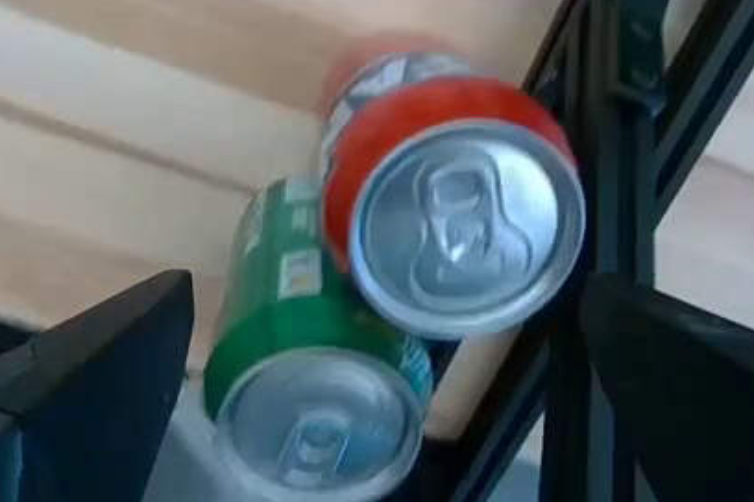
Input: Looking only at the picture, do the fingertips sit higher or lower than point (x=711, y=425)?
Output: higher
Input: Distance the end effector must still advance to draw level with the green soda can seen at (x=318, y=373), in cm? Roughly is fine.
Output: 3
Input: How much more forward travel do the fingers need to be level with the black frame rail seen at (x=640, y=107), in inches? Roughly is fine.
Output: 4
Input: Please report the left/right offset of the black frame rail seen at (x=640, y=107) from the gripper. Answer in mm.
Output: right by 87
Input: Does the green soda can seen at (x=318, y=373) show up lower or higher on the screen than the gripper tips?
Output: lower
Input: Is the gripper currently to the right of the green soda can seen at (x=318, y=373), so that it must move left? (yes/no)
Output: yes
